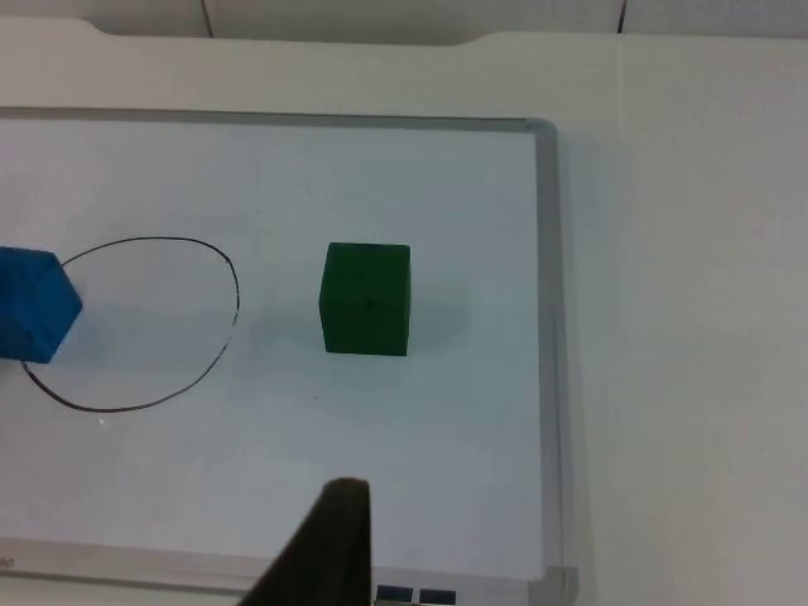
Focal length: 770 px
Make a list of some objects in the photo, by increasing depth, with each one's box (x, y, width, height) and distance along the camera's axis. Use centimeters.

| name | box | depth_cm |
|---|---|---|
| whiteboard | [0, 119, 544, 460] | 42.6 |
| green cube | [319, 242, 91, 114] | 42.8 |
| blue block | [0, 246, 82, 118] | 44.5 |

